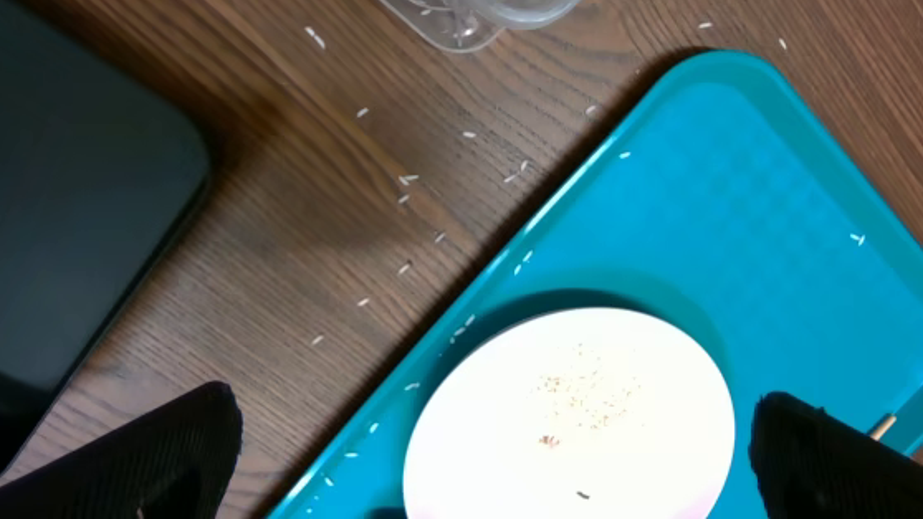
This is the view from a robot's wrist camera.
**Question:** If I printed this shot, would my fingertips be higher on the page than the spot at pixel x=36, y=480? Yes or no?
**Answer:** Yes.

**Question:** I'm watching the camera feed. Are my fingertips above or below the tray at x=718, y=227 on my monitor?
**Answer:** Below.

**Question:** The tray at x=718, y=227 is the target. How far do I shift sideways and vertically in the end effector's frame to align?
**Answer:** Right: 122 millimeters / down: 60 millimeters.

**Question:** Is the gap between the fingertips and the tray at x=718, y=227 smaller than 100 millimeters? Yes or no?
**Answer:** No.

